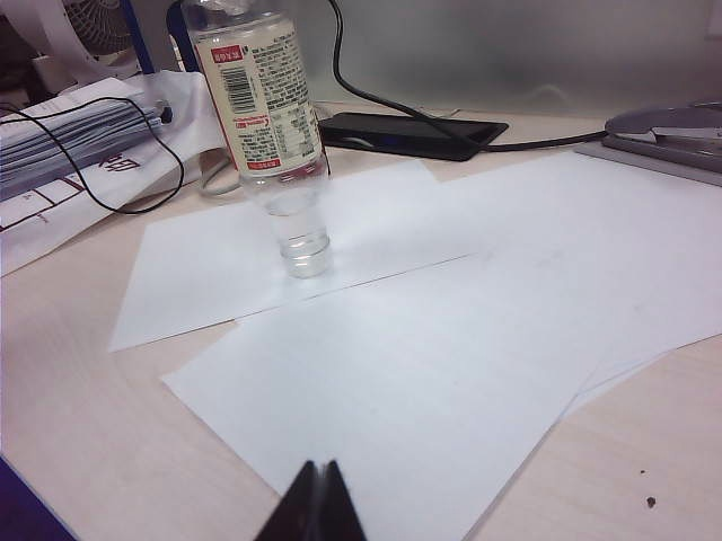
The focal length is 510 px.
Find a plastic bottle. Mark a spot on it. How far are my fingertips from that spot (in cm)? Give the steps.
Where the fingertips would meet: at (319, 468), depth ~ 9.6 cm
Plastic bottle: at (244, 38), depth ~ 30.3 cm
Ahead = object depth - fingertip depth = 30.3 - 9.6 = 20.7 cm
Right of the fingertips ~ -6.3 cm
Down from the fingertips ~ -17.2 cm
Straight-line distance = sqrt(ahead**2 + right**2 + down**2) = sqrt(20.7**2 + (-6.3)**2 + (-17.2)**2) = 27.6 cm
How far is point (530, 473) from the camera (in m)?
0.239
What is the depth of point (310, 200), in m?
0.376
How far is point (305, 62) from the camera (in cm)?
80.4
